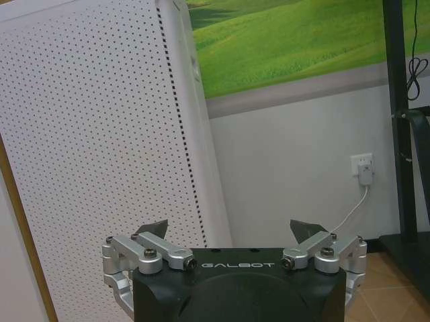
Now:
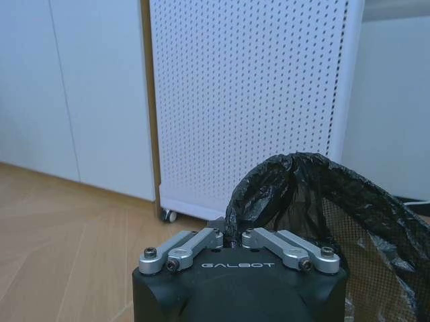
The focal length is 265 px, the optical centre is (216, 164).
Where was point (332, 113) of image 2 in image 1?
[201, 217]
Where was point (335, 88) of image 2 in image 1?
[197, 196]
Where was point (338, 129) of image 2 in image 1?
[210, 228]
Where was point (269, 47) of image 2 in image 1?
[133, 171]
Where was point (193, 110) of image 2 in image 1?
[75, 236]
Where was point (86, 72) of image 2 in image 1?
out of view
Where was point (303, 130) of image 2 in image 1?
[182, 235]
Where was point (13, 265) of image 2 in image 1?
out of view
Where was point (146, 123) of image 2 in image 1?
[26, 258]
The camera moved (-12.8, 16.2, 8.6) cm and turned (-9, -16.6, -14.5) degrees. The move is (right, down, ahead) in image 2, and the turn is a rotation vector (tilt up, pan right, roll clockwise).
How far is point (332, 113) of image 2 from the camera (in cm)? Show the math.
In image 1: (201, 217)
Lens distortion: small
Without the rotation = (201, 217) rotated by (9, 16.6, 14.5) degrees = (270, 180)
Parallax in y = 180 − 113 = 67 px
Pixels from centre = 180 − 164 = 16 px
Depth = (focal length × move down − pixels from centre × move ahead) ÷ parallax = (265 × 16.2 − 16 × 8.6) ÷ 67 = (4293 − 137.6) ÷ 67 = 4155.4 ÷ 67 = 62.0 cm
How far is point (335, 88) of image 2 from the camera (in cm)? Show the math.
In image 1: (197, 196)
Lens distortion: small
Without the rotation = (197, 196) rotated by (9, 16.6, 14.5) degrees = (272, 159)
Parallax in y = 159 − 88 = 71 px
Pixels from centre = 159 − 164 = -5 px
Depth = (focal length × move down − pixels from centre × move ahead) ÷ parallax = (265 × 16.2 − (-5) × 8.6) ÷ 71 = (4293 − (-43)) ÷ 71 = 4336 ÷ 71 = 61.1 cm
